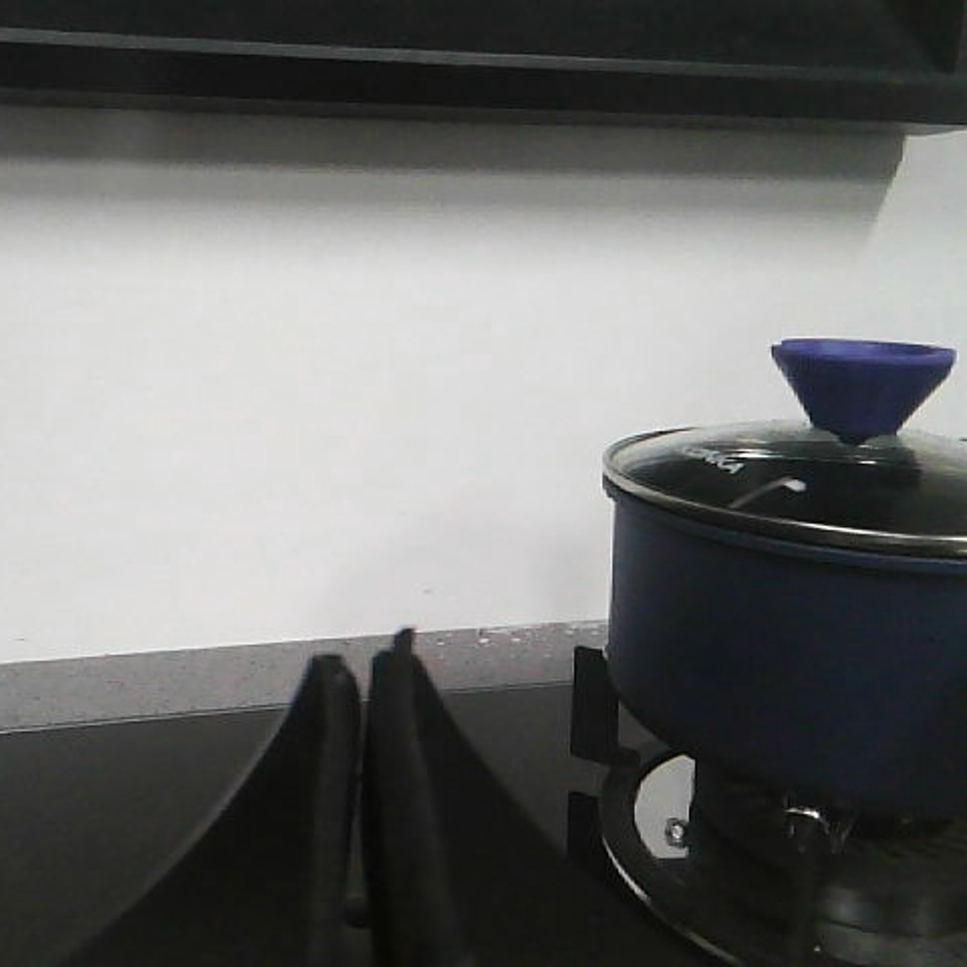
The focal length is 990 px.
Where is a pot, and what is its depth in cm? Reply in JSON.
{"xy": [808, 613], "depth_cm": 29.0}
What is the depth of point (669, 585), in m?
0.330
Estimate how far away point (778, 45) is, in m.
0.544
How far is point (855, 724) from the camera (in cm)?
29.0
